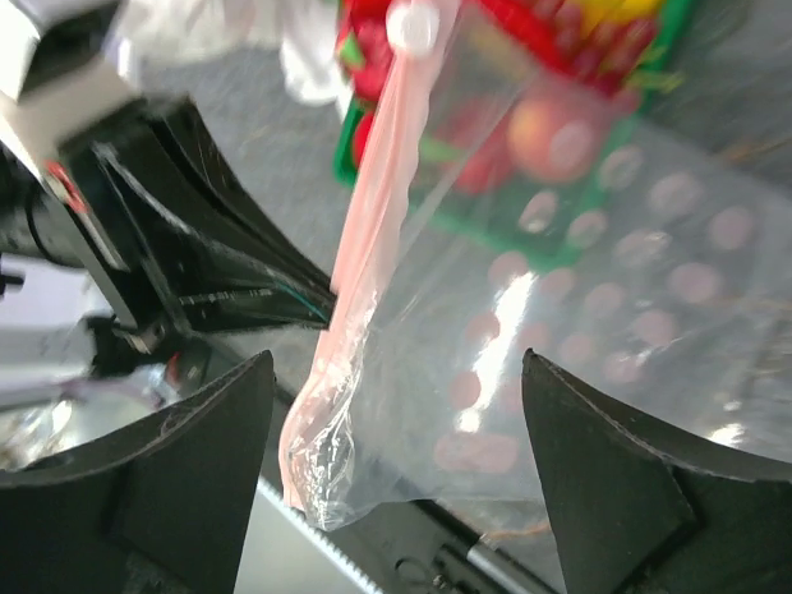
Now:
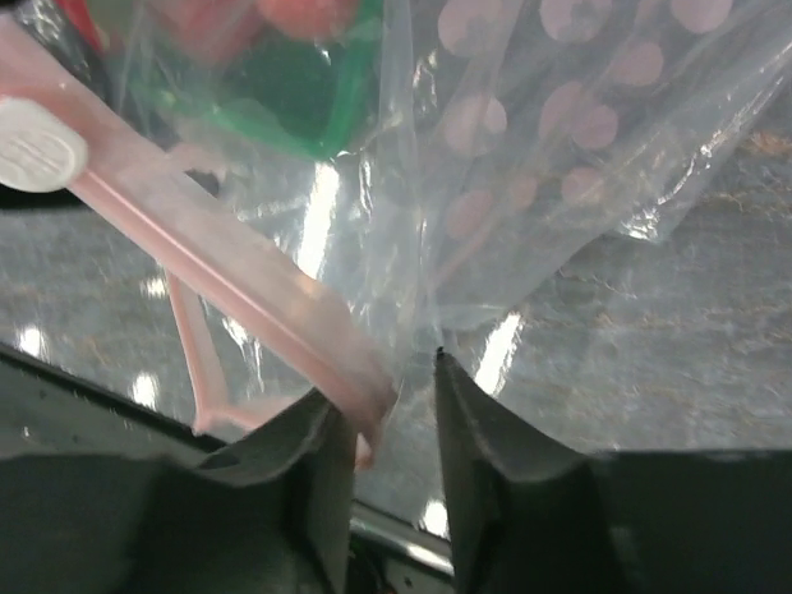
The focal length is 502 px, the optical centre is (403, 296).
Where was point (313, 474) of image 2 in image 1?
on the gripper
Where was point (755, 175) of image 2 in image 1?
out of view
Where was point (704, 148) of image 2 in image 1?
out of view
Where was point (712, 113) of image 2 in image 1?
out of view
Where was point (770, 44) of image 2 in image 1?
out of view
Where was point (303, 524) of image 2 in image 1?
on the gripper
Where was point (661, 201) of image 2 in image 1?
out of view
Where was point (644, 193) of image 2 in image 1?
out of view
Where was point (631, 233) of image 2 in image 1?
out of view
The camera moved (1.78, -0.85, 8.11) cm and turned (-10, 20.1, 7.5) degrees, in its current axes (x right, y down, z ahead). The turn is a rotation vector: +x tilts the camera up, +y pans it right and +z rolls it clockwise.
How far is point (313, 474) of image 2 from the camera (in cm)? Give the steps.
In image 1: it moves with the camera, so can't triangulate
Estimated depth ≈ 7.2 cm
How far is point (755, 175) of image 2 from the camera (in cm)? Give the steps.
In image 1: out of view, so can't triangulate
Estimated depth ≈ 28.0 cm
